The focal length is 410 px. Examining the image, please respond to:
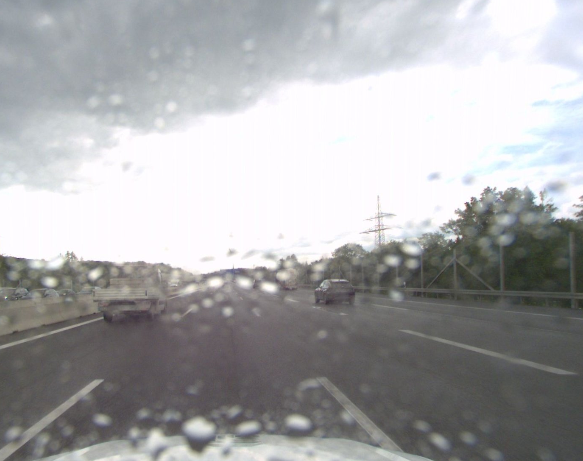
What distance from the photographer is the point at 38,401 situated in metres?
4.66

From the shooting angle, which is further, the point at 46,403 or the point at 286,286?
the point at 286,286

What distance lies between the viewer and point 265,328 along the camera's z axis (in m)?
13.6

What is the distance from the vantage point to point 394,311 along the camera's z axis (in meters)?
20.4

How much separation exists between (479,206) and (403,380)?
71.3 meters

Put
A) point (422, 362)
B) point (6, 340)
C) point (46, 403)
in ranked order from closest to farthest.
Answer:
point (46, 403) → point (422, 362) → point (6, 340)

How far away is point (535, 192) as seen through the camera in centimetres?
7590

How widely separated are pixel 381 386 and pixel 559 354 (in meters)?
4.84

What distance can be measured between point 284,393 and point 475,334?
27.4ft

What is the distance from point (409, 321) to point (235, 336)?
292 inches

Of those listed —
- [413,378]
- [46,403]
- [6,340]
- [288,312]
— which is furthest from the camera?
[288,312]

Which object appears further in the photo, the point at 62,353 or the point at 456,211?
the point at 456,211

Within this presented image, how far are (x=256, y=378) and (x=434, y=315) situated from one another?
45.8 feet

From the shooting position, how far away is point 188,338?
35.1 ft

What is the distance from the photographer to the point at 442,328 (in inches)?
535

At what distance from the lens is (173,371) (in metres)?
6.56

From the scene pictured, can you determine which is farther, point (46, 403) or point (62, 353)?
point (62, 353)

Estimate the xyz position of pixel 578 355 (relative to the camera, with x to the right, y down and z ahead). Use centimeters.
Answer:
(538, 243, 877)

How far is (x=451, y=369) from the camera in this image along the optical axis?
7279 mm

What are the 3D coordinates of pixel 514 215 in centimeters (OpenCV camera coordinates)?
(3177, -160, 6815)

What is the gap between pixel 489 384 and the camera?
6289 millimetres

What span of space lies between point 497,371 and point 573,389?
114cm

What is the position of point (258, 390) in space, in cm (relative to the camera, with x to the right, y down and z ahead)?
(-49, 224, 562)
